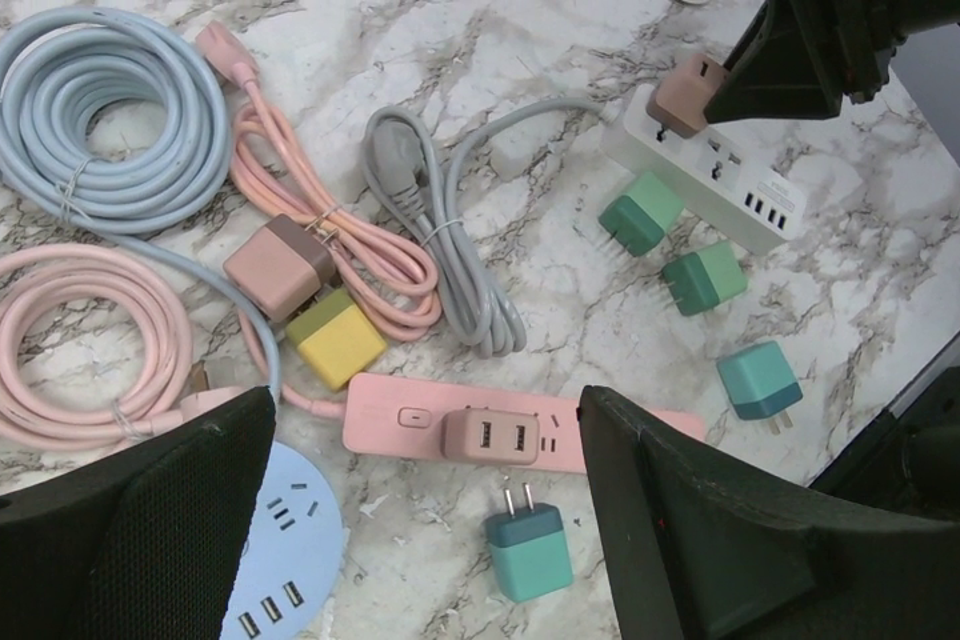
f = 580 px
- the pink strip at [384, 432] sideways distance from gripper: Left: 3.0 centimeters.
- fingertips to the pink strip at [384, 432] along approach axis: 7.7 centimeters.
